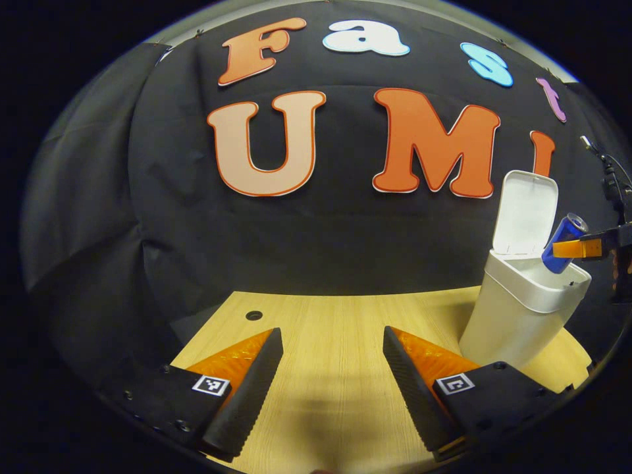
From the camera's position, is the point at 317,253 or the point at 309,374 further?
the point at 317,253

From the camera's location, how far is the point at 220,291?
0.652 meters

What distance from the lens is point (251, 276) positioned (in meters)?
0.623

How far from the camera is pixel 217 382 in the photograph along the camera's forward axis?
6.4 centimetres

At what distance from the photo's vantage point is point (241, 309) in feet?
1.965

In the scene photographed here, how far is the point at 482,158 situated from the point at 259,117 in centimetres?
60.5

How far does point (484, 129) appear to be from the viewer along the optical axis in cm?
37.0

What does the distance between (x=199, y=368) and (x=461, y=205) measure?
63.6 cm

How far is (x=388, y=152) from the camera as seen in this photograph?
44.3cm

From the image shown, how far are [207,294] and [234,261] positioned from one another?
0.645 ft

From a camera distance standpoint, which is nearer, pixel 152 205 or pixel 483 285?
pixel 483 285

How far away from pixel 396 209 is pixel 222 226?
1.567ft

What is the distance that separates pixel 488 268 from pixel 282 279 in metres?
0.552

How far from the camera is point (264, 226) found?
549mm

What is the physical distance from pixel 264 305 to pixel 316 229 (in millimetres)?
324

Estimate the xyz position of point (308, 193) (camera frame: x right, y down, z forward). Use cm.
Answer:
(-1.9, -12.1, 50.4)

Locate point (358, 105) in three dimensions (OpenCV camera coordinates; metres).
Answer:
(0.093, -0.356, 0.404)

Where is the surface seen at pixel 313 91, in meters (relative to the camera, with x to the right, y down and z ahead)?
(-0.016, -0.398, 0.396)

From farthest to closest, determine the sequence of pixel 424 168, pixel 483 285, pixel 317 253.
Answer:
pixel 317 253 > pixel 424 168 > pixel 483 285

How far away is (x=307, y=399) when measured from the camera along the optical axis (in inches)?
11.39

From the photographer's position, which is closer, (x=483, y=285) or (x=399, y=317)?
(x=483, y=285)

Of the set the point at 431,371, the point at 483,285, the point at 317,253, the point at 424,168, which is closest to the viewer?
the point at 431,371

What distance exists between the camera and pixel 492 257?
321 millimetres
